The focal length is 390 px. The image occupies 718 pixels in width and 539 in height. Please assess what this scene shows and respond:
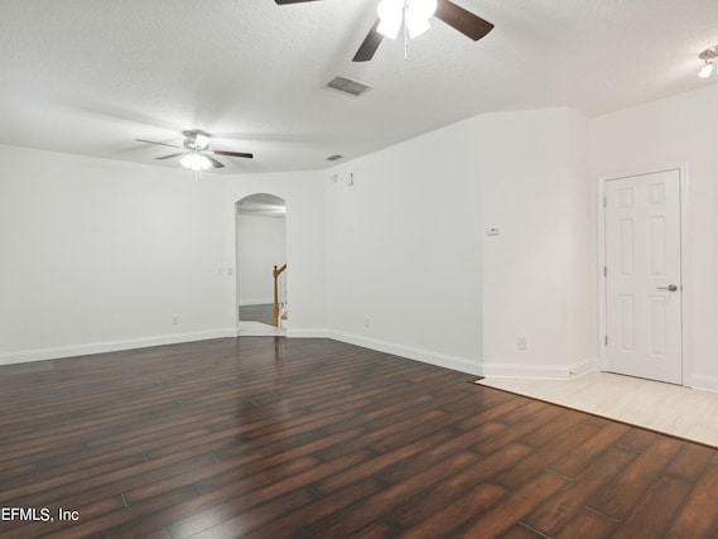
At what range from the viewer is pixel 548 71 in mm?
3358

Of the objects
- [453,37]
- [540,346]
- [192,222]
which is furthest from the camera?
[192,222]

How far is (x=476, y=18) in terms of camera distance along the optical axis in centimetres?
205

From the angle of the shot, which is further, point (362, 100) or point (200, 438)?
point (362, 100)

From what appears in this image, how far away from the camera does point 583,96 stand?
3926 millimetres

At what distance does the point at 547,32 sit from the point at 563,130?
1676 mm

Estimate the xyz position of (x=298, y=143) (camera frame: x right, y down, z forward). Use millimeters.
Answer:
(-795, -1644, 5089)

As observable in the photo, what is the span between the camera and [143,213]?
5.99 metres

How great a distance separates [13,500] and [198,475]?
37.2 inches

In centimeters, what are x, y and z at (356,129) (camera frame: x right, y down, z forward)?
(-3, -166, 466)

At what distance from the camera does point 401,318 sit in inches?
209

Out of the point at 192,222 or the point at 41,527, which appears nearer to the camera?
the point at 41,527

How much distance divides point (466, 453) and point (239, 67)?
331 cm

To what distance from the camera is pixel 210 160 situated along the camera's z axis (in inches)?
193

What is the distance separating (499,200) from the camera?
4336 millimetres

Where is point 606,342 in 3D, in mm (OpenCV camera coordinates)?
(2791, 830, 4556)

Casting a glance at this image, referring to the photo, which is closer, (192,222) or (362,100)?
(362,100)

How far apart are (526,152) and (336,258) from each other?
3252 mm

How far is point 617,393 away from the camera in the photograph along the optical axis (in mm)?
3804

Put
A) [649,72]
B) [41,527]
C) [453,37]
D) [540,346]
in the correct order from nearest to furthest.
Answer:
[41,527] < [453,37] < [649,72] < [540,346]

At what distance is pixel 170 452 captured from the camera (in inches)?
102

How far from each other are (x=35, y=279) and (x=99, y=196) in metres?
1.41

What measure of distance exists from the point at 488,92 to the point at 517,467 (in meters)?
3.16
